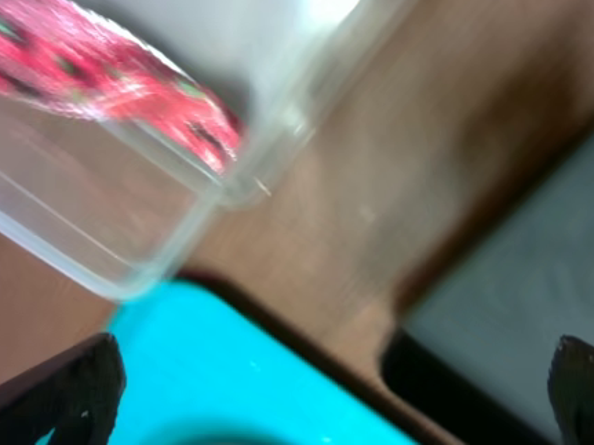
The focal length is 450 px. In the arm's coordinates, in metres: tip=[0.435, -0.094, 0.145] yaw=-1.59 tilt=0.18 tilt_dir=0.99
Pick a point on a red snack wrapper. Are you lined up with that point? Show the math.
Red snack wrapper: at (14, 39)
Spot straight below the gripper: (377, 168)
Gap right in the image ≈ -0.161 m
Gap up in the image ≈ 0.064 m
Image right, in the arm's axes = (cos(yaw), sin(yaw)) = (cos(-1.59), sin(-1.59)) = (-0.019, -1.000)
Image up, in the arm's axes = (-sin(yaw), cos(yaw)) = (1.000, -0.019)
Move = gap right × image right + gap up × image up = -0.161 × (-0.019, -1.000) + 0.064 × (1.000, -0.019) = (0.067, 0.160) m
Target = tip + move = (0.435, -0.094) + (0.067, 0.160) = (0.502, 0.066) m
Length of the move = √(0.067² + 0.160²) = 0.173 m
Lined up (within 0.02 m)? 0.173 ≥ 0.02, so no
